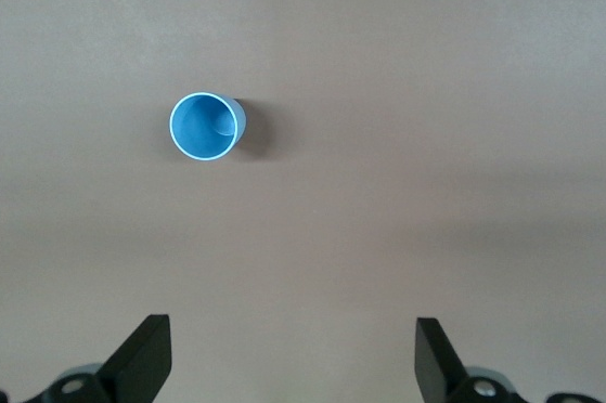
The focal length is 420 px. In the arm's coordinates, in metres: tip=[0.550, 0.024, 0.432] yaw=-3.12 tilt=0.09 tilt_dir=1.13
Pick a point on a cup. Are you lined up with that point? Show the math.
Cup: at (205, 125)
Where the gripper would land: (325, 156)
Gap right in the picture: about -0.163 m
Gap up in the picture: about 0.048 m
Picture right, in the arm's axes = (cos(yaw), sin(yaw)) = (cos(-3.12), sin(-3.12)) = (-1.000, -0.022)
Picture up, in the arm's axes = (-sin(yaw), cos(yaw)) = (0.022, -1.000)
Move = gap right * picture right + gap up * picture up = -0.163 * (-1.000, -0.022) + 0.048 * (0.022, -1.000) = (0.164, -0.044) m
New position = tip + move = (0.550, 0.024) + (0.164, -0.044) = (0.714, -0.020) m
Distance to move = sqrt(0.164^2 + (-0.044)^2) = 0.170 m
Lined up (within 0.02 m)? 0.170 >= 0.02, so no
